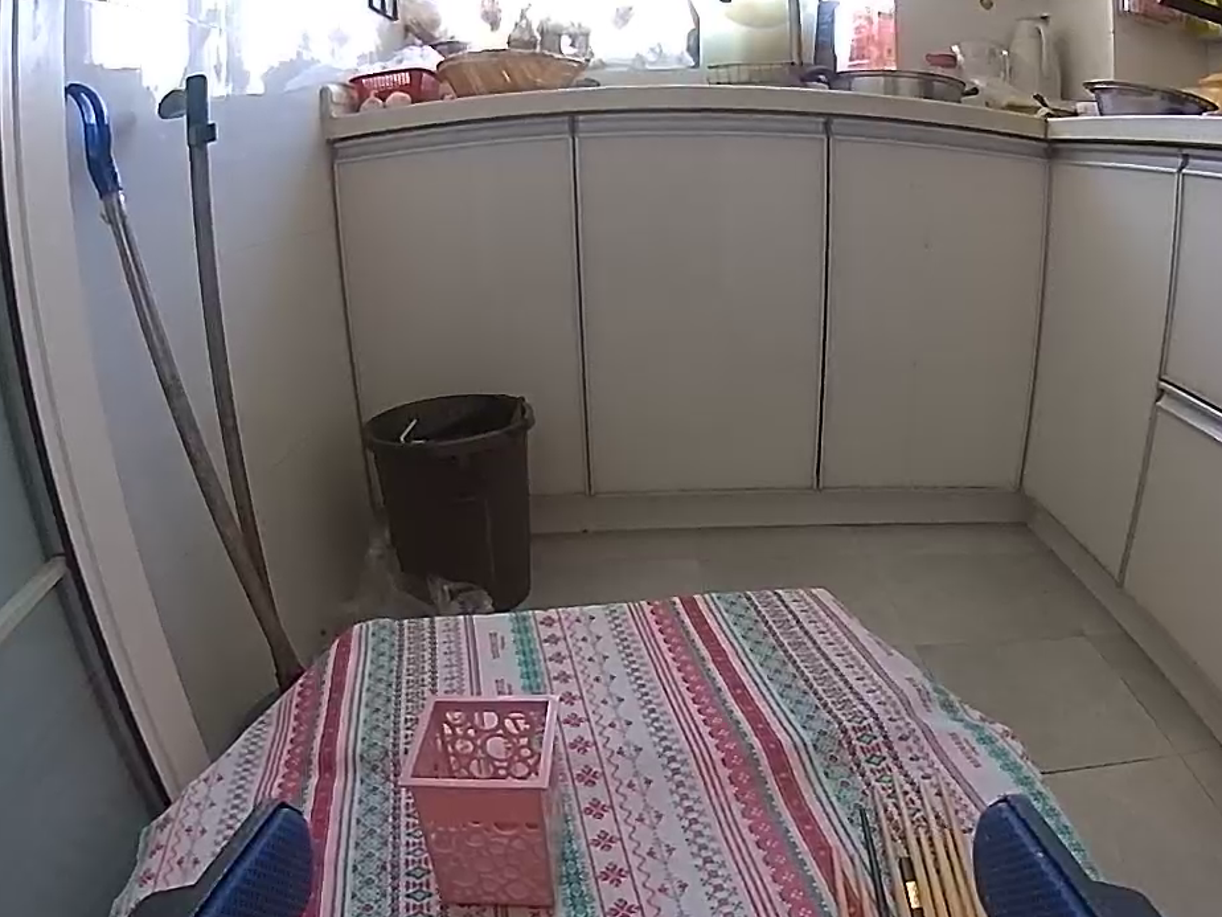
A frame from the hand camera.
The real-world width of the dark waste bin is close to 21 centimeters.
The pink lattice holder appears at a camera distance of 41 centimeters.
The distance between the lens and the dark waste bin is 109 centimeters.
